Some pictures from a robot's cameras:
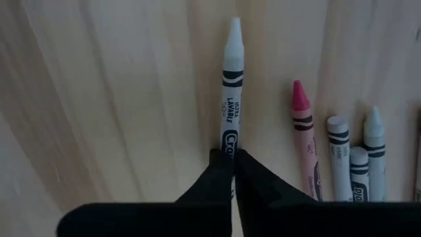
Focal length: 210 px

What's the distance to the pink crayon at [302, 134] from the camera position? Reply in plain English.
0.096 metres from the camera.
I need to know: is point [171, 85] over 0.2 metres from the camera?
No.
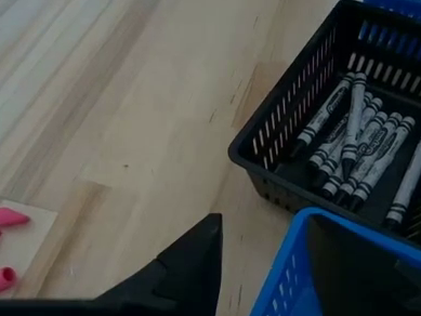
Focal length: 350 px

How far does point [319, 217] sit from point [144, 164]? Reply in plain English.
I get 0.162 metres.
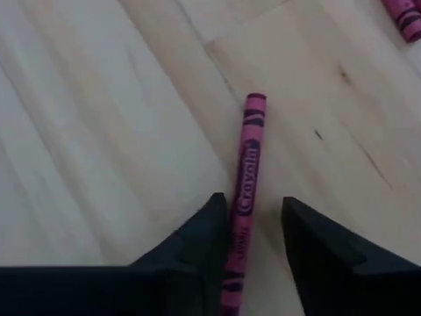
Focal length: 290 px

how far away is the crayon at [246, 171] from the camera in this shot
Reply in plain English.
The camera is 0.104 metres from the crayon at [246, 171].
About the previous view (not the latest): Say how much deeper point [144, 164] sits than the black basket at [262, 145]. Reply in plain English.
About 0.044 metres.
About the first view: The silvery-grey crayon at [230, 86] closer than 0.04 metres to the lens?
No.
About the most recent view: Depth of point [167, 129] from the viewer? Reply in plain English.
Its depth is about 0.114 metres.
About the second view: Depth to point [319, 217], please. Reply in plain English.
That's 0.100 metres.
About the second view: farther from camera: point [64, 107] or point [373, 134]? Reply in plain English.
Probably point [64, 107].
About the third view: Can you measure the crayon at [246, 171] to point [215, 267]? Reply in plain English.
About 0.038 metres apart.
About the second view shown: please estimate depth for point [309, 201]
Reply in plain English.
Roughly 0.162 metres.
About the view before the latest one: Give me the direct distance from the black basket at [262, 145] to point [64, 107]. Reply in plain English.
0.166 metres or so.
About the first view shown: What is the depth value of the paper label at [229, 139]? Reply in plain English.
About 0.094 metres from the camera.
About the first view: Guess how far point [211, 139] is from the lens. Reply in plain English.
0.102 metres or so.
